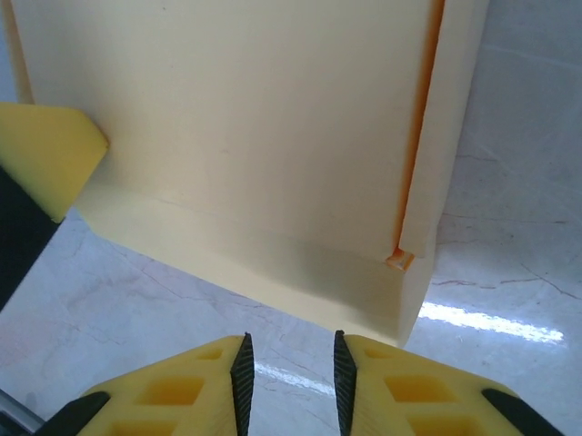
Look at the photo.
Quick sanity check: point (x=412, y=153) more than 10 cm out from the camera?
no
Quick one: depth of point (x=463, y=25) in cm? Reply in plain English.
The range from the camera to point (x=463, y=25) is 6.3 cm.
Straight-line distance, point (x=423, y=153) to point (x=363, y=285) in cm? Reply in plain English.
The real-world distance between point (x=423, y=153) and point (x=363, y=285) is approximately 3.5 cm.
